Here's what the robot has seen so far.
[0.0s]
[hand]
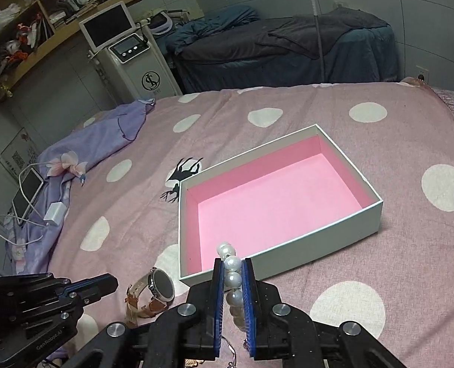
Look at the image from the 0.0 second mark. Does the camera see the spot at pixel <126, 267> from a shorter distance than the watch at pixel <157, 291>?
No

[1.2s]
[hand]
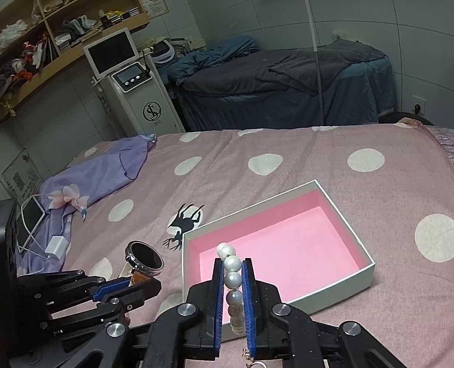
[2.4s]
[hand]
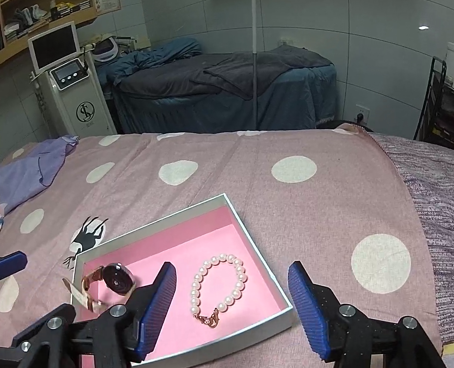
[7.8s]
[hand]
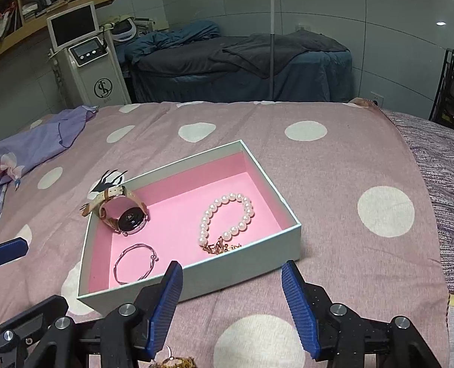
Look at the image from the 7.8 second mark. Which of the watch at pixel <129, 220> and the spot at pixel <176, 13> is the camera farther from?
spot at pixel <176, 13>

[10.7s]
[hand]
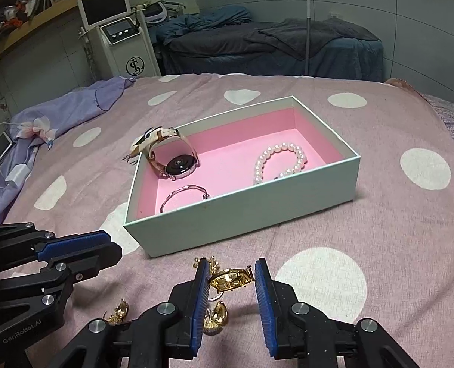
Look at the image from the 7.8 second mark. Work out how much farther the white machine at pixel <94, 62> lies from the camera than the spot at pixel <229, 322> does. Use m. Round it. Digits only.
0.98

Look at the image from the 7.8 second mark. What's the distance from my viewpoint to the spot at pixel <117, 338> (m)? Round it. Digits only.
0.06

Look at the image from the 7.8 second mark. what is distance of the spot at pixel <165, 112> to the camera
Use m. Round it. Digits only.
0.52

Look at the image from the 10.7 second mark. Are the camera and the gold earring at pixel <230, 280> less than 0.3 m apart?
Yes

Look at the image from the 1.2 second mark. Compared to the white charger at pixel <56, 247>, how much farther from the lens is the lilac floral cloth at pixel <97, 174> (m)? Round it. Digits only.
0.18

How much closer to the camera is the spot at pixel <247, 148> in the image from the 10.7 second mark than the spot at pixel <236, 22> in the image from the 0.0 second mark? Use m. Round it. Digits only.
1.23

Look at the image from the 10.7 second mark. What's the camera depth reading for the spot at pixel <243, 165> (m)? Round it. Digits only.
0.27

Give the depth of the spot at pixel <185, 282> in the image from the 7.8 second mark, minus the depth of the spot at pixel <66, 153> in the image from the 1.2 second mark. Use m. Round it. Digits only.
-1.47

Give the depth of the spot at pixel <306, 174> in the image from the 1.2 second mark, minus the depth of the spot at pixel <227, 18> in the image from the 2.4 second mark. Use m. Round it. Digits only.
-1.01

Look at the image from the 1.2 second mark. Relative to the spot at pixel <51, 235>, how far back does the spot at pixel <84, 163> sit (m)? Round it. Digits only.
0.18

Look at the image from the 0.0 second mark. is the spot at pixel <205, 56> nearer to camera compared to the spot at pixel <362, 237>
No

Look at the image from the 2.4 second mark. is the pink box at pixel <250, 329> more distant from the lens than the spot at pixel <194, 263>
No

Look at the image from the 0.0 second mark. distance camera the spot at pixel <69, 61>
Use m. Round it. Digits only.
1.36

